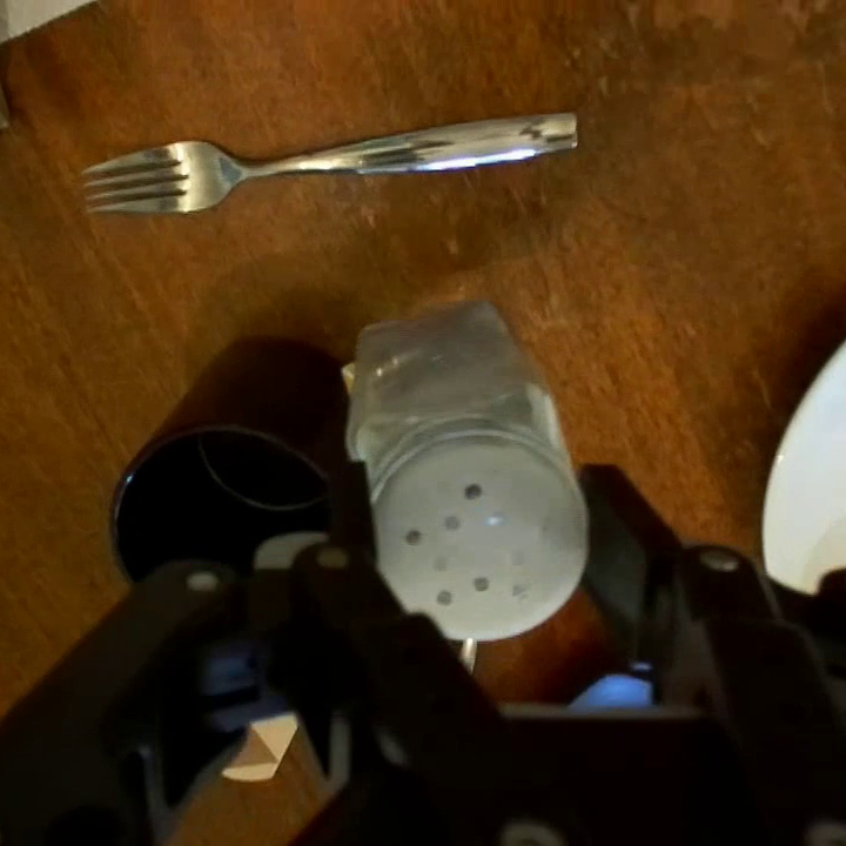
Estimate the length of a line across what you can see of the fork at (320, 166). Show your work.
True size ≈ 17.9 cm
Edge pixels: (85, 184), (575, 147)
Apparent size = √((575 - 85)² + (184 - 147)²) = 491 px
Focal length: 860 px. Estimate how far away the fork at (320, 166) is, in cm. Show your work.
Distance = focal length · true size / apparent size = 860 · 17.9 / 491 = 31.4 cm
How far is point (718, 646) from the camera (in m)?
0.098
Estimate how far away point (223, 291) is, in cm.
34.5
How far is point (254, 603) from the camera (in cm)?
12.2
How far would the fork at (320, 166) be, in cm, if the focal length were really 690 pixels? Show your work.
Distance = focal length · true size / apparent size = 690 · 17.9 / 491 = 25.2 cm
